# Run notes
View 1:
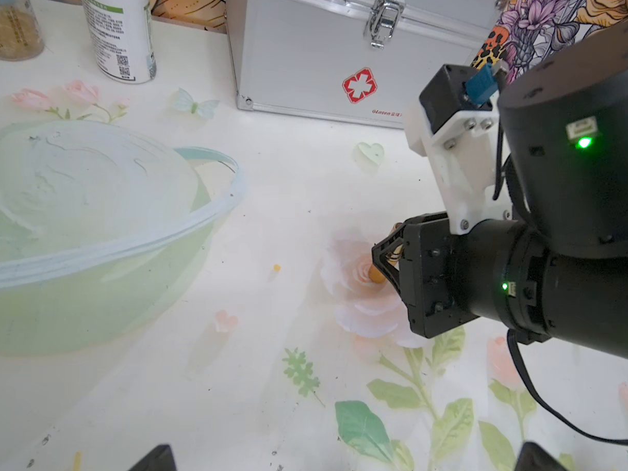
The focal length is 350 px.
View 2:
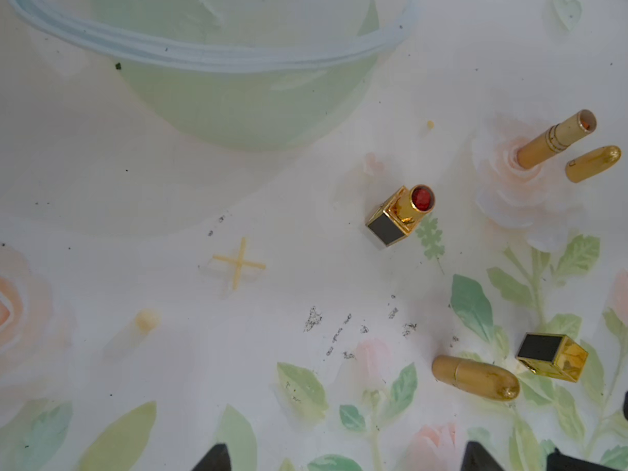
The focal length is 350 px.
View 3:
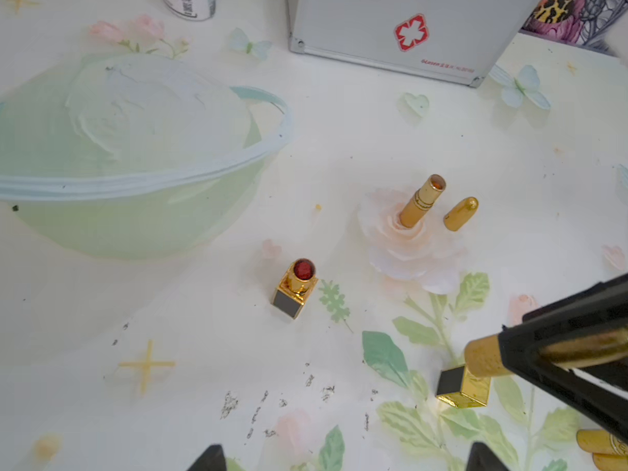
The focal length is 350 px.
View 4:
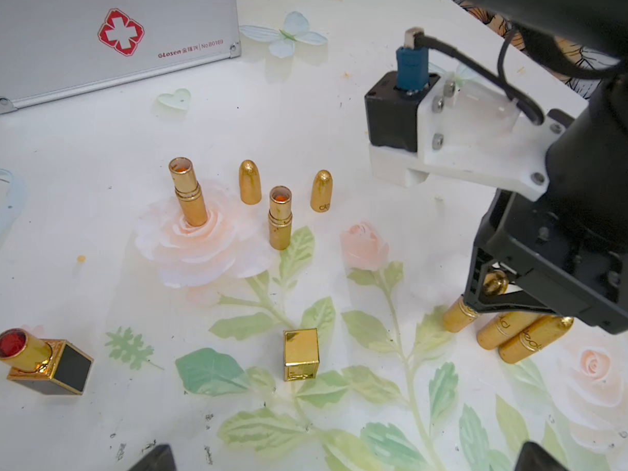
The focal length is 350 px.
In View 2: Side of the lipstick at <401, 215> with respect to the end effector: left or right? right
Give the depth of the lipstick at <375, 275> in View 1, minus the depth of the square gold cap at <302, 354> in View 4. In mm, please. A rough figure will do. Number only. 92
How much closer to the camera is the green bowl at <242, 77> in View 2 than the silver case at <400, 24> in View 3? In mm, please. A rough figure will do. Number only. 128
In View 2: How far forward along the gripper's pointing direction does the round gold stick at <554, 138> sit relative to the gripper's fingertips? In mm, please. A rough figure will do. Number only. 211
